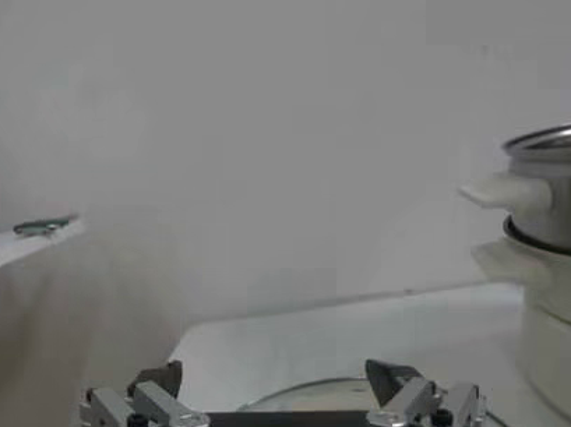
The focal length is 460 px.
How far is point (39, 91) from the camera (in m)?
0.701
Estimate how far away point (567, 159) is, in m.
0.304
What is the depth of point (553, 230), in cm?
33.1
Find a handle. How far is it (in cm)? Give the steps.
Pixel: (515, 193)
Opposite edges: (467, 184), (551, 200)
Span in pixels = √((551 - 467)² + (200 - 184)²) = 86 px
Actual span ≈ 6.6 cm
Distance from the camera = focal length · actual span / span in pixels = 460 · 6.6 / 86 = 35.3 cm
